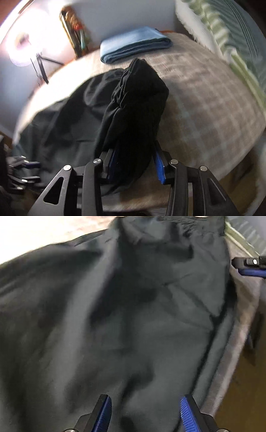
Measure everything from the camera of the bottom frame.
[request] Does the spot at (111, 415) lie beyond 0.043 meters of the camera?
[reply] Yep.
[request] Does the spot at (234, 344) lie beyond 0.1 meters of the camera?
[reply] Yep.
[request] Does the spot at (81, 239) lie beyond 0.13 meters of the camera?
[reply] Yep.
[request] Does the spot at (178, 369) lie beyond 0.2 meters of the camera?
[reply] Nope.
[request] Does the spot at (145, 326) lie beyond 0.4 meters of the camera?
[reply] Nope.
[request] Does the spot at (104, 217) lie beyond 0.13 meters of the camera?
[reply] Yep.
